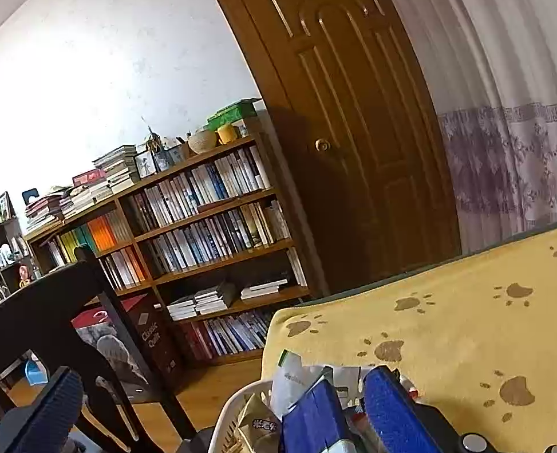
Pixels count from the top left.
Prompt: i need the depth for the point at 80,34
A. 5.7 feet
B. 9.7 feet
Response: A

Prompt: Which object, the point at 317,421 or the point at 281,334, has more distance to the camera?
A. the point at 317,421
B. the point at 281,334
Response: B

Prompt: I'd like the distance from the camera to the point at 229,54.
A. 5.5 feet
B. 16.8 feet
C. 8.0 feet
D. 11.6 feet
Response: A

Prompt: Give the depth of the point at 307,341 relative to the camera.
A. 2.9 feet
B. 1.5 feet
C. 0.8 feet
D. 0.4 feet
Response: B

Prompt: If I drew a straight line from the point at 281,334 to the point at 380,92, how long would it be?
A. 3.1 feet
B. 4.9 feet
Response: B

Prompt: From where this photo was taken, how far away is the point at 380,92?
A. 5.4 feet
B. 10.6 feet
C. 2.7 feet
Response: A

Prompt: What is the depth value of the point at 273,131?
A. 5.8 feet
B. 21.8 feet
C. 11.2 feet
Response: A

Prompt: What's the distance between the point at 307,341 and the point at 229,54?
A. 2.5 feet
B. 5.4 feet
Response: B

